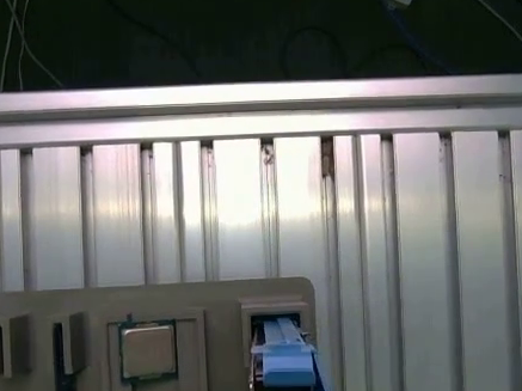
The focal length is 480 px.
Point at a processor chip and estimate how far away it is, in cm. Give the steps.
Pixel: (148, 349)
Edges: (146, 324), (150, 378)
Size in the image = √((150 − 146)² + (378 − 324)²) = 54 px
Actual size ≈ 3.3 cm
Depth = focal length × actual size / size in the image = 480 × 3.3 / 54 = 29.3 cm
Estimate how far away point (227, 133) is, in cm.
31.5
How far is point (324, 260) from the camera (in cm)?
31.5
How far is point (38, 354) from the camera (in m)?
0.30
